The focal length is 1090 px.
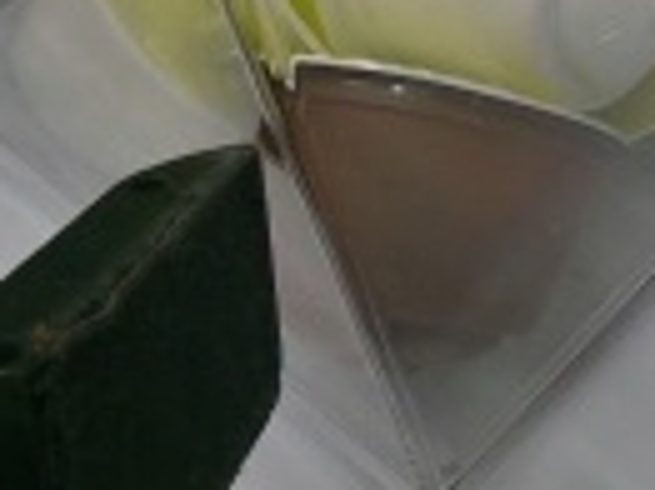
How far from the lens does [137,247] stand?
0.079 meters

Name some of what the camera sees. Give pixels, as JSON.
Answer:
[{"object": "box wall", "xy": [427, 322]}]

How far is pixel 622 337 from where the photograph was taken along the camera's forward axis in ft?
0.539

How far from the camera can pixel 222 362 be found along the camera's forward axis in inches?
3.41

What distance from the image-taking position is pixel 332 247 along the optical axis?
9.4cm

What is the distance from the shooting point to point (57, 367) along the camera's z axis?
0.226ft

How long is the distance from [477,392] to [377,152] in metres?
0.062

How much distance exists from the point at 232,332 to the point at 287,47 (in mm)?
22

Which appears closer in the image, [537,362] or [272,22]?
[272,22]

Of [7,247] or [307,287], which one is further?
[7,247]

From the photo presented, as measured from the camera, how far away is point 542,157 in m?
0.114

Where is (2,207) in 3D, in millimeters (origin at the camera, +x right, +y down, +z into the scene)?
(-56, -7, 214)

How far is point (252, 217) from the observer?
0.090 metres

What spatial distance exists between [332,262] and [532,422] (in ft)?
0.246

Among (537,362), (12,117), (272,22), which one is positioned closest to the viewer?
(272,22)

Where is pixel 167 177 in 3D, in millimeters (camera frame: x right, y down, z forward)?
(-12, -5, 88)

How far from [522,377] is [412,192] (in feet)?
0.207

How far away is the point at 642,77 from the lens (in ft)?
0.402
